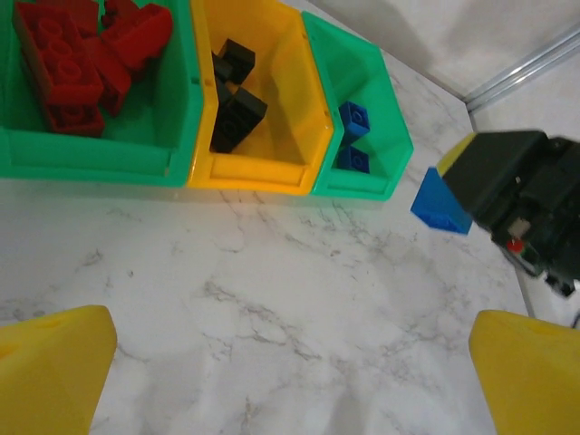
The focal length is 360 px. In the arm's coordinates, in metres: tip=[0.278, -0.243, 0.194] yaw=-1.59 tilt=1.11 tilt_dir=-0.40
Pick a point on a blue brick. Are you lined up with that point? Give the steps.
Blue brick: pixel (353, 159)
Spot straight below the gripper: (124, 362)
Error right in the picture ~ 0.196 m
Error up in the picture ~ 0.227 m
Picture right, in the arm's axes = (cos(yaw), sin(yaw)) = (cos(-1.59), sin(-1.59)) = (-0.019, -1.000)
Picture up, in the arm's axes = (-sin(yaw), cos(yaw)) = (1.000, -0.019)
Move = error right * picture right + error up * picture up = 0.196 * (-0.019, -1.000) + 0.227 * (1.000, -0.019) = (0.223, -0.200) m
New position = tip + move = (0.278, -0.243) + (0.223, -0.200) = (0.501, -0.443) m
Distance to move = sqrt(0.223**2 + (-0.200)**2) = 0.300 m
Lined up (within 0.02 m)? 0.300 >= 0.02, so no
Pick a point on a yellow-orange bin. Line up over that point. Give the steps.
Yellow-orange bin: pixel (270, 33)
Spot straight below the gripper: (124, 362)
Error right in the picture ~ 0.060 m
Error up in the picture ~ 0.307 m
Picture right, in the arm's axes = (cos(yaw), sin(yaw)) = (cos(-1.59), sin(-1.59)) = (-0.019, -1.000)
Picture up, in the arm's axes = (-sin(yaw), cos(yaw)) = (1.000, -0.019)
Move = error right * picture right + error up * picture up = 0.060 * (-0.019, -1.000) + 0.307 * (1.000, -0.019) = (0.306, -0.066) m
New position = tip + move = (0.278, -0.243) + (0.306, -0.066) = (0.584, -0.309) m
Distance to move = sqrt(0.306**2 + (-0.066)**2) = 0.313 m
Lined up to begin with (within 0.02 m)? 0.313 >= 0.02, so no
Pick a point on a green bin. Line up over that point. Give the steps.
Green bin: pixel (353, 72)
Spot straight below the gripper: (124, 362)
Error right in the picture ~ 0.182 m
Error up in the picture ~ 0.335 m
Picture right, in the arm's axes = (cos(yaw), sin(yaw)) = (cos(-1.59), sin(-1.59)) = (-0.019, -1.000)
Picture up, in the arm's axes = (-sin(yaw), cos(yaw)) = (1.000, -0.019)
Move = error right * picture right + error up * picture up = 0.182 * (-0.019, -1.000) + 0.335 * (1.000, -0.019) = (0.332, -0.188) m
New position = tip + move = (0.278, -0.243) + (0.332, -0.188) = (0.610, -0.431) m
Distance to move = sqrt(0.332**2 + (-0.188)**2) = 0.382 m
Lined up to begin with (within 0.02 m)? 0.382 >= 0.02, so no
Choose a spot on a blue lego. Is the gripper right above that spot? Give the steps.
Blue lego: pixel (353, 113)
Spot straight below the gripper: (124, 362)
Error right in the picture ~ 0.180 m
Error up in the picture ~ 0.272 m
Picture right, in the arm's axes = (cos(yaw), sin(yaw)) = (cos(-1.59), sin(-1.59)) = (-0.019, -1.000)
Picture up, in the arm's axes = (-sin(yaw), cos(yaw)) = (1.000, -0.019)
Move = error right * picture right + error up * picture up = 0.180 * (-0.019, -1.000) + 0.272 * (1.000, -0.019) = (0.269, -0.185) m
New position = tip + move = (0.278, -0.243) + (0.269, -0.185) = (0.547, -0.428) m
Distance to move = sqrt(0.269**2 + (-0.185)**2) = 0.326 m
Lined up (within 0.02 m)? 0.326 >= 0.02, so no
